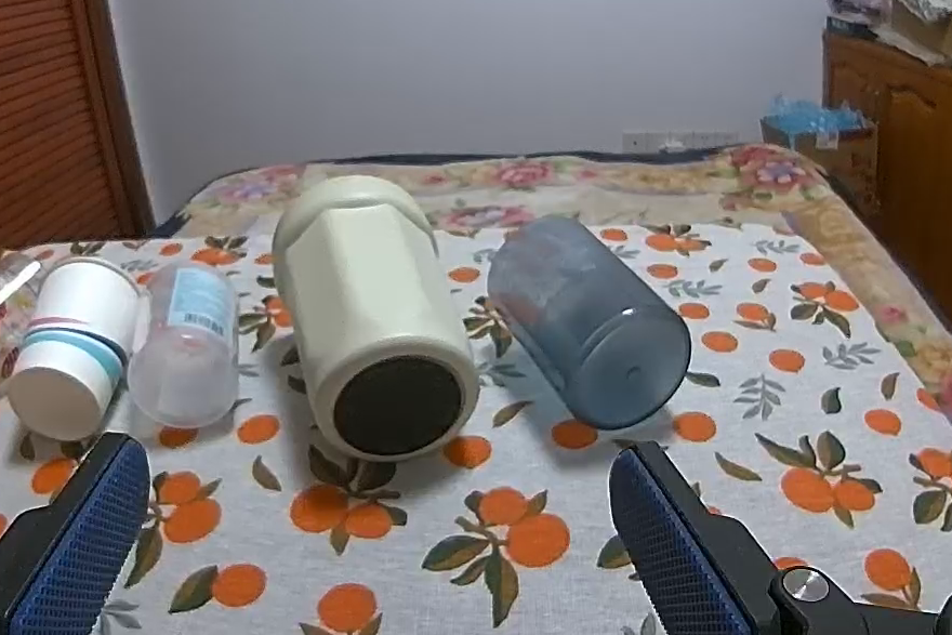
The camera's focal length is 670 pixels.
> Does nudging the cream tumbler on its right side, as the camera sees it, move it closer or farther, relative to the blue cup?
farther
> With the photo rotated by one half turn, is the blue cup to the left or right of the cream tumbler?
left
